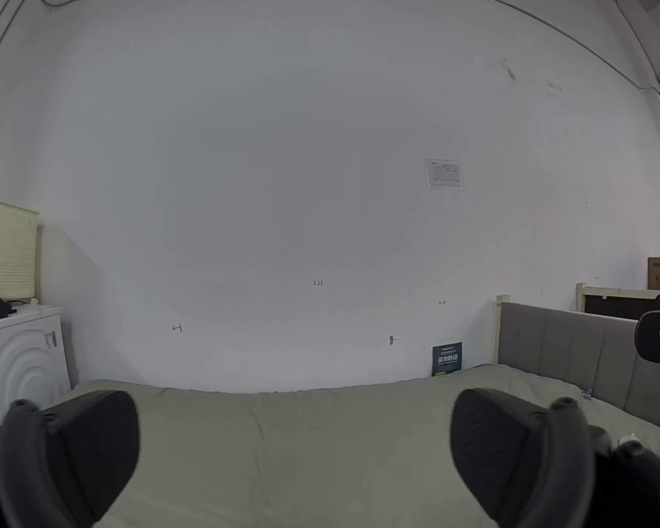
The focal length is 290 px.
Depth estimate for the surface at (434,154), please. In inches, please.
54.7 inches
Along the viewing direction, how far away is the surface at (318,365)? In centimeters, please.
127.2 centimeters
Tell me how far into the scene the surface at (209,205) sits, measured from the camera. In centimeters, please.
120.9 centimeters
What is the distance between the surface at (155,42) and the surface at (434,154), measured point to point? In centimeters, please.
170.4 centimeters
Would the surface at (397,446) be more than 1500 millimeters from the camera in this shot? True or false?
false
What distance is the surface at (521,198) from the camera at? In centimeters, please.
147.6 centimeters
